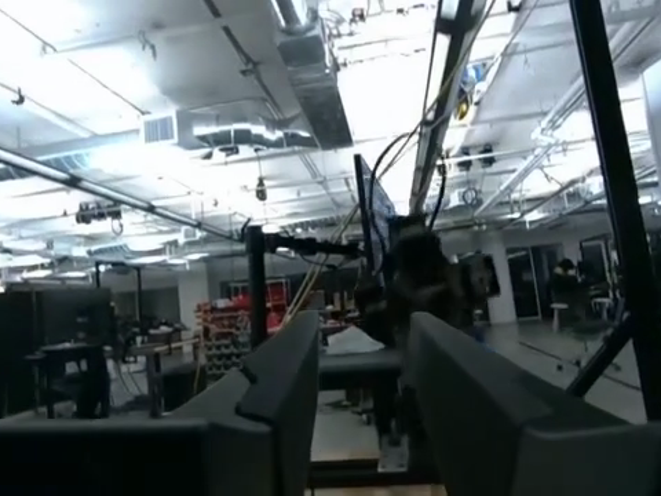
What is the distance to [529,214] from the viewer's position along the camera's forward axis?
486.9 cm

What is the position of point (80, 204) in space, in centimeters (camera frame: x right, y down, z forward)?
(-266.5, -46.1, 469.2)

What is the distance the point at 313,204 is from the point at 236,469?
5.057 metres

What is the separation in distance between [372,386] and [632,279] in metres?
0.514

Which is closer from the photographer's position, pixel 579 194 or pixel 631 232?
pixel 631 232

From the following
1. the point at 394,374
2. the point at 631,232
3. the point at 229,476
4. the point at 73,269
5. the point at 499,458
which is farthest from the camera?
the point at 73,269

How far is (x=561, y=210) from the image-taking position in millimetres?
4873

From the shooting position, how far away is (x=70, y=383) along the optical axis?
3584 millimetres

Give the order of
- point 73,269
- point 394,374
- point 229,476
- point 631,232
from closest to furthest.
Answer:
1. point 229,476
2. point 631,232
3. point 394,374
4. point 73,269

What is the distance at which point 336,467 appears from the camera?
0.722 metres

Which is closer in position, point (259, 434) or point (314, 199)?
point (259, 434)

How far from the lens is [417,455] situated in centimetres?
70.5

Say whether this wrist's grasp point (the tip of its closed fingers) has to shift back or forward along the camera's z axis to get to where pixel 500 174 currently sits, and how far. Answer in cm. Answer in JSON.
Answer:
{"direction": "forward", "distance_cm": 474.3}

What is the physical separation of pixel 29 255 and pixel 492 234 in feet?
16.439

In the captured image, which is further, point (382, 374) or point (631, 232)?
point (382, 374)

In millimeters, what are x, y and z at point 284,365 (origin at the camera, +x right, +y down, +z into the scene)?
(-8, 20, 75)

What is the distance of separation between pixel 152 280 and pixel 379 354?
14.391 ft

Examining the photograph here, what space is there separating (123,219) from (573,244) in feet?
16.130

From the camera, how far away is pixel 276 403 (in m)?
0.062

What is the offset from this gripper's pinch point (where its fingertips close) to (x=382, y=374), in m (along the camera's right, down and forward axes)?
(0.099, 0.244, 0.825)

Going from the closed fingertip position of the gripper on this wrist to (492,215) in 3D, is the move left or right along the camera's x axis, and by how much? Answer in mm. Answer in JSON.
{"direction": "right", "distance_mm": 1745}

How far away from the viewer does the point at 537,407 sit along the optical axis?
62mm

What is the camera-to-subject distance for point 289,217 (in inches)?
199.18

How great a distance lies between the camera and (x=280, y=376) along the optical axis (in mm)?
71

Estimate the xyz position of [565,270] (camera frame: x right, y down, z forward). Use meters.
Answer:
(2.482, 0.242, 4.728)

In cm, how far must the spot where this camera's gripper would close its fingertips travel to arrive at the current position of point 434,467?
65.8

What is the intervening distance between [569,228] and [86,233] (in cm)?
529.8
